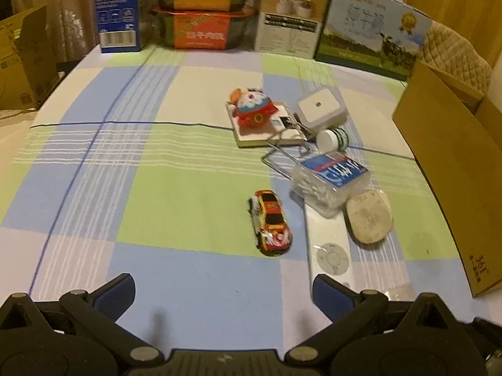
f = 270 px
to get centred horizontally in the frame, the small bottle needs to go left.
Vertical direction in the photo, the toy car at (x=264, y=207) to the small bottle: up.
